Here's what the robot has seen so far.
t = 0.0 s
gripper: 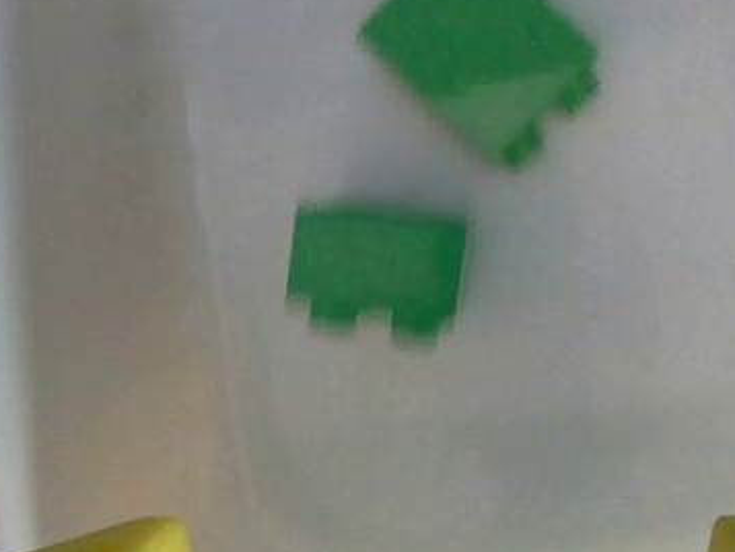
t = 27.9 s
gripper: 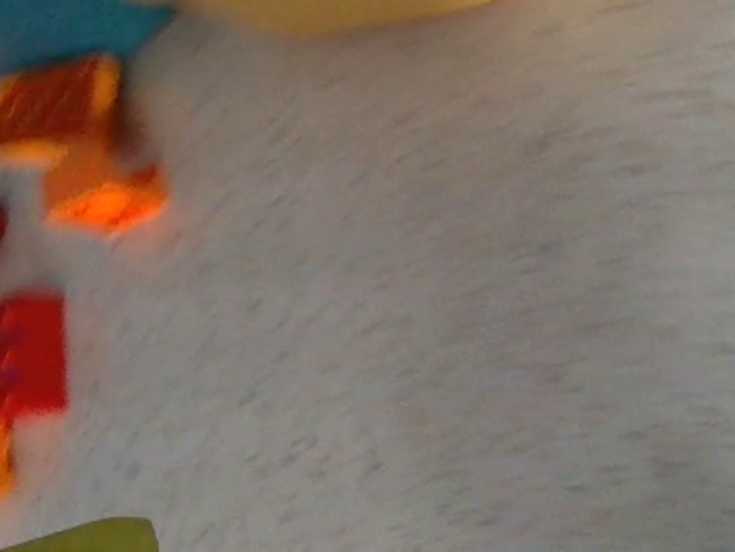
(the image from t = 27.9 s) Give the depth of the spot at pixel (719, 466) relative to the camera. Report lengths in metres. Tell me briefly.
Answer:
Close to 0.199 meters.
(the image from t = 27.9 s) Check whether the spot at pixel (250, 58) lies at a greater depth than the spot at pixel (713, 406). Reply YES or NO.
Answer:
YES
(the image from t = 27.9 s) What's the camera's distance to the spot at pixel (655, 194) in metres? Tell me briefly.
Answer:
Around 0.218 meters.
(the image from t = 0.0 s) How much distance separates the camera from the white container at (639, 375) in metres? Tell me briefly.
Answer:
It's 0.170 meters away.
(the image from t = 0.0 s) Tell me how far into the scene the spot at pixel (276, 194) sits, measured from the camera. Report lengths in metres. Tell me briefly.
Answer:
It's roughly 0.180 meters from the lens.
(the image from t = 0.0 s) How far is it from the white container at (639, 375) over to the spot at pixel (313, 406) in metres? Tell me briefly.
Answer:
Around 0.072 meters, point to point.
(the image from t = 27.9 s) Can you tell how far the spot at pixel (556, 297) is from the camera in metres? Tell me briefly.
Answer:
I'd estimate 0.229 meters.
